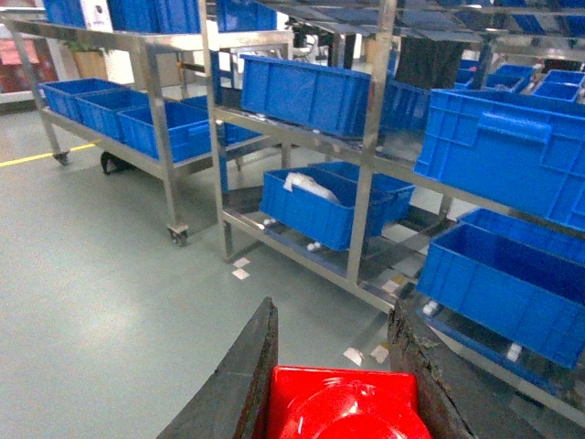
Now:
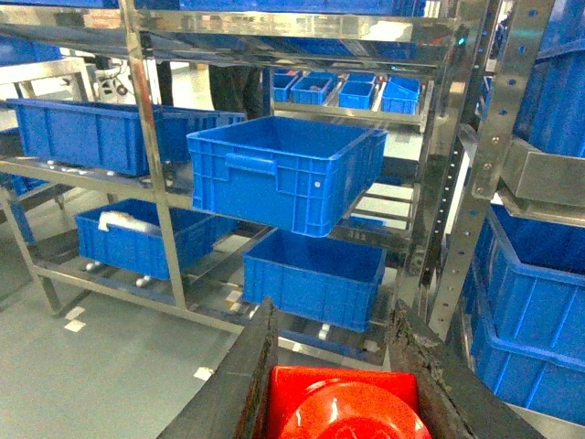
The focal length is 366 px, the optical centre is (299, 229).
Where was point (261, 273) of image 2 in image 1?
[447, 267]
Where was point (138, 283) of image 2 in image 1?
[309, 247]
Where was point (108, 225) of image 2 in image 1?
[293, 186]
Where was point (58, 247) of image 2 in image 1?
[242, 199]
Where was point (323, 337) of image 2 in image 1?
[513, 358]
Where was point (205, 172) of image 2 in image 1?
[443, 133]
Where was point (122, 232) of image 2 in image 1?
[304, 195]
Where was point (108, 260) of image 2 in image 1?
[284, 219]
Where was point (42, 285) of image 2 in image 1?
[223, 230]
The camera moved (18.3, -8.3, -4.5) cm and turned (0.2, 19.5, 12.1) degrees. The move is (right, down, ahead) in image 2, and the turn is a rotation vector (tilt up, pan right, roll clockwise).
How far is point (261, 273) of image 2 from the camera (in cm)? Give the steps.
Same point in image 1: (447, 267)
Lens distortion: small
Without the rotation = (447, 267) rotated by (-0.2, -19.5, -12.1) degrees = (320, 248)
Parallax in x = 320 - 261 = 59 px
Pixels from centre = 320 - 299 = 21 px
Depth = (focal length · move right - pixels from centre · move ahead) / parallax = (366 · 18.3 - 21 · (-4.5)) / 59 = (6697.8 - (-94.5)) / 59 = 6792.3 / 59 = 115.1 cm
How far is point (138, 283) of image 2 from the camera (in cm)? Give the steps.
Same point in image 1: (309, 247)
Lens distortion: small
Without the rotation = (309, 247) rotated by (-0.2, -19.5, -12.1) degrees = (186, 260)
Parallax in x = 186 - 138 = 48 px
Pixels from centre = 186 - 299 = -113 px
Depth = (focal length · move right - pixels from centre · move ahead) / parallax = (366 · 18.3 - (-113) · (-4.5)) / 48 = (6697.8 - 508.5) / 48 = 6189.3 / 48 = 128.9 cm
